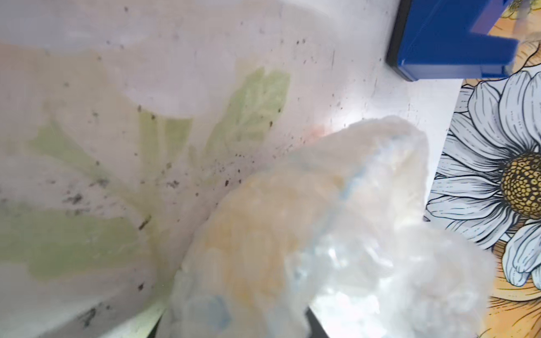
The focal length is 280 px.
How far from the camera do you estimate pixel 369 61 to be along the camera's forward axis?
7.09 inches

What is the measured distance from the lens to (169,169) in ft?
0.278

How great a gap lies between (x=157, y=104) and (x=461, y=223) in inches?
26.03

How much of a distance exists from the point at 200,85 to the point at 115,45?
0.089ft

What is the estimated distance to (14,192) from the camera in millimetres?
55

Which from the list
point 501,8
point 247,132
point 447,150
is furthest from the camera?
point 447,150

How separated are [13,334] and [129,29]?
0.077m

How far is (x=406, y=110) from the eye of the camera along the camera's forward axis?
27.7 centimetres

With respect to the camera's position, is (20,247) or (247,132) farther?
(247,132)

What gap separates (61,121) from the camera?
0.059 meters

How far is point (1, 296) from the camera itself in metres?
0.058

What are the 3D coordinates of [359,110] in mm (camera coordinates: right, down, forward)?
(56, -36, 187)

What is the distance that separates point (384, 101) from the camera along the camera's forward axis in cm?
21.9

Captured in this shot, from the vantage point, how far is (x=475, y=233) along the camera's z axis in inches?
22.72

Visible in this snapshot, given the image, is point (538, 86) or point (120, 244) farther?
point (538, 86)

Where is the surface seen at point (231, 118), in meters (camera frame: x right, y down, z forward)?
(-0.015, -0.017, 0.099)

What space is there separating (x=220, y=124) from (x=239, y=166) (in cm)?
2.0

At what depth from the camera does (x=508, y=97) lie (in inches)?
20.49

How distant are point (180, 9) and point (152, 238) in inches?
2.57

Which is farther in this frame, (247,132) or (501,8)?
(501,8)

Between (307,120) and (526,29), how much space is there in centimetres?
56.2

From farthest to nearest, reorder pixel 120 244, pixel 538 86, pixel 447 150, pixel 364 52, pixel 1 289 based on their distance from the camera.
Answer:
pixel 447 150
pixel 538 86
pixel 364 52
pixel 120 244
pixel 1 289

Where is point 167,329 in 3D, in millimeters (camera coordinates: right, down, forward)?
(-29, 43, 76)
